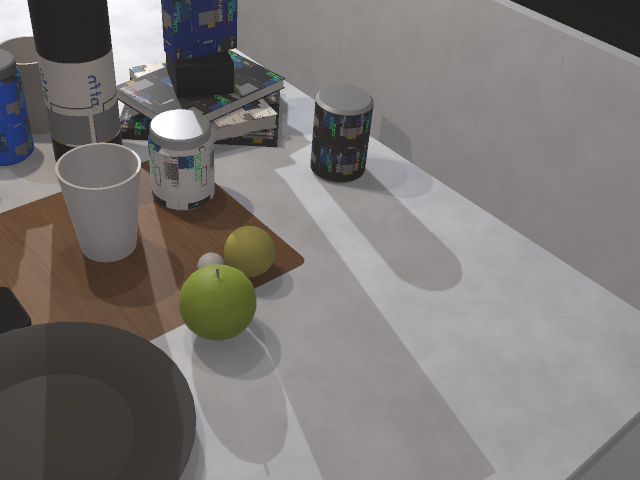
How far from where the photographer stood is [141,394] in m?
0.717

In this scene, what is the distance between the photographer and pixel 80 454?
668 millimetres

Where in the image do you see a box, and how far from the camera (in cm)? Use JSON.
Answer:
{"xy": [202, 75], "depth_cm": 103.5}

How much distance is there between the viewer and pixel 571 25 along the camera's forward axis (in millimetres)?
3496

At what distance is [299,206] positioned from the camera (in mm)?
972

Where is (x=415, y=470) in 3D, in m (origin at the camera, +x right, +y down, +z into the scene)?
(0.085, 0.205, 0.686)

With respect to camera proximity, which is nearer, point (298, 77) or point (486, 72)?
point (486, 72)

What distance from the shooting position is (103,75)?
36.45 inches

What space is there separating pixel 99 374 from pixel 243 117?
446 millimetres

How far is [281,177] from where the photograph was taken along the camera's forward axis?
1.018m

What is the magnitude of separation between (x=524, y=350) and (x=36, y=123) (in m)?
0.697

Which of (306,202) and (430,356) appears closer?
(430,356)

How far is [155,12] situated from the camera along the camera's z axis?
1384 millimetres

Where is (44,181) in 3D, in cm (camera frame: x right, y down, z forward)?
(-34.8, -7.4, 97.3)

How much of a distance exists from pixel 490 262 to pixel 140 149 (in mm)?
487

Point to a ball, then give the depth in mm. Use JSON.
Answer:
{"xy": [249, 250], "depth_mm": 826}

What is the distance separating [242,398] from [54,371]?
18.1cm

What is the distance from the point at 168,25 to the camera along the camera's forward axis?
1006mm

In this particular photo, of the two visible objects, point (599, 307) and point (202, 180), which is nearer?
point (599, 307)
